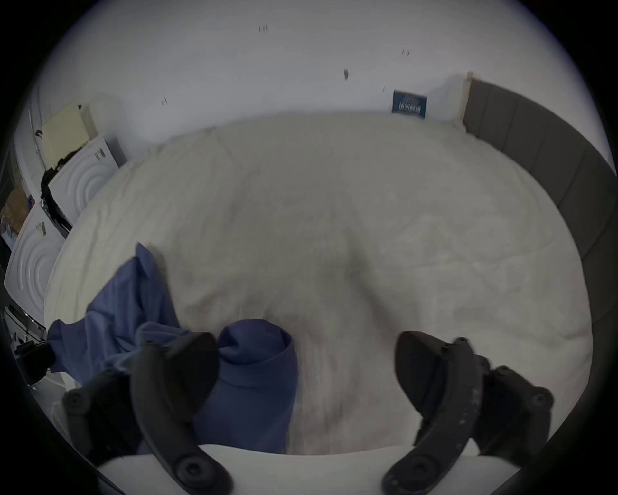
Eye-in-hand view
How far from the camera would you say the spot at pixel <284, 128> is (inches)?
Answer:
18.6 in.
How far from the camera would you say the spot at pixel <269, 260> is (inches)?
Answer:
7.4 in.
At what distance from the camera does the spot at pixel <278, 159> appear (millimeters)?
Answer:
326 mm.
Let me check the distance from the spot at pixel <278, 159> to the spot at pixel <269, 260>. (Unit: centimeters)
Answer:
23.1 cm.
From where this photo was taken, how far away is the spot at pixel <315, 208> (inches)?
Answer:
9.1 in.
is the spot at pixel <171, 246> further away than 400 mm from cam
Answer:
No.
